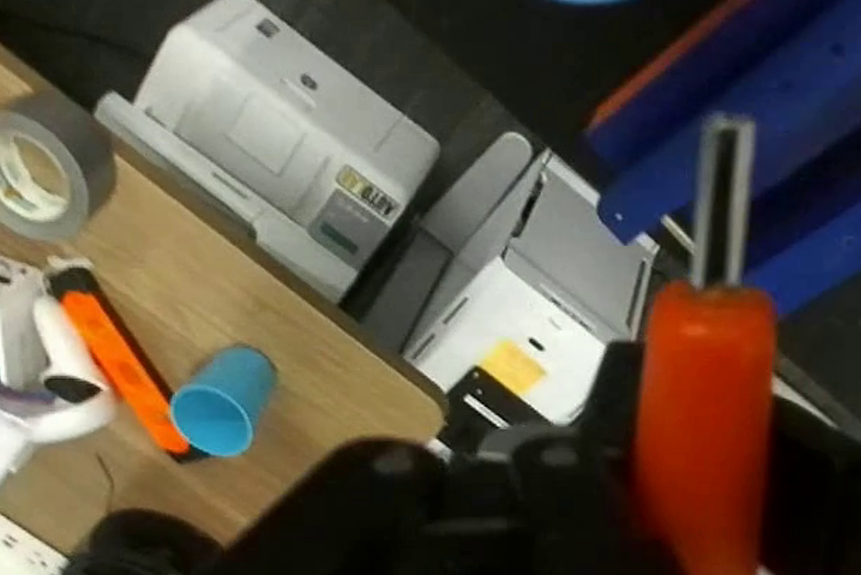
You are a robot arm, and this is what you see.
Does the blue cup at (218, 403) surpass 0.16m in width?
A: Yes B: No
B
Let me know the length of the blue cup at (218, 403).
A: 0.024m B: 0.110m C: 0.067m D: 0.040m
B
